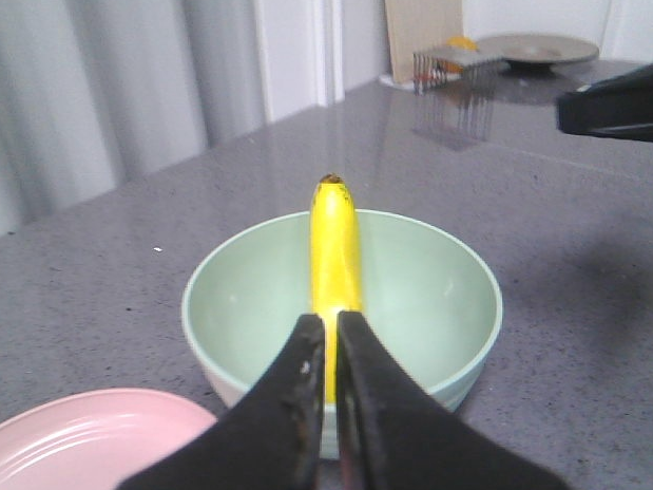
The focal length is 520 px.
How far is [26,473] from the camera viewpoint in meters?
0.32

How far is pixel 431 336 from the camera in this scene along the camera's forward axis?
14.33 inches

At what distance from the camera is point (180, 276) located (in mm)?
496

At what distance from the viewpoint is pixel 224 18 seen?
0.73 m

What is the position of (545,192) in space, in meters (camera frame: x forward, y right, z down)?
(0.634, 0.267, -0.064)

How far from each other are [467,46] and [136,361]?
0.90 metres

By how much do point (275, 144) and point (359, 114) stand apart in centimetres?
18.1

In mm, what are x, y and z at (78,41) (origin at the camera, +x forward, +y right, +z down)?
(599, -286, -234)

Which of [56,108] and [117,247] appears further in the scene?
[56,108]

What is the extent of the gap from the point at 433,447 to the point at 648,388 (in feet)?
1.27

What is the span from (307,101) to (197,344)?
2.249 ft

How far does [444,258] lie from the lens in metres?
0.36

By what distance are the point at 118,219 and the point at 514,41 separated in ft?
3.00

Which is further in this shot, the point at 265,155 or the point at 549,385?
the point at 265,155

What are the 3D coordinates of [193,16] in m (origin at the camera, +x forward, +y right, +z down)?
(0.692, -0.178, -0.306)

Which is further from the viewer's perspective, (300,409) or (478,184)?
(478,184)

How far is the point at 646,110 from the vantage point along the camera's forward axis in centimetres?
29.0

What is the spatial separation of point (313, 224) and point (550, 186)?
1.298 feet

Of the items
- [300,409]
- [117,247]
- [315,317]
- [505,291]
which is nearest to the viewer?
[300,409]

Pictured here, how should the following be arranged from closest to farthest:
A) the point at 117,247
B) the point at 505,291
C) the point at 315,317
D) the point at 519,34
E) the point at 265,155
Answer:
1. the point at 315,317
2. the point at 505,291
3. the point at 117,247
4. the point at 265,155
5. the point at 519,34

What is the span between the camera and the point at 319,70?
87.6 cm

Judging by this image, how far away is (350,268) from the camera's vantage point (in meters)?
0.36

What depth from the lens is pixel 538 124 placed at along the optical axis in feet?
2.70
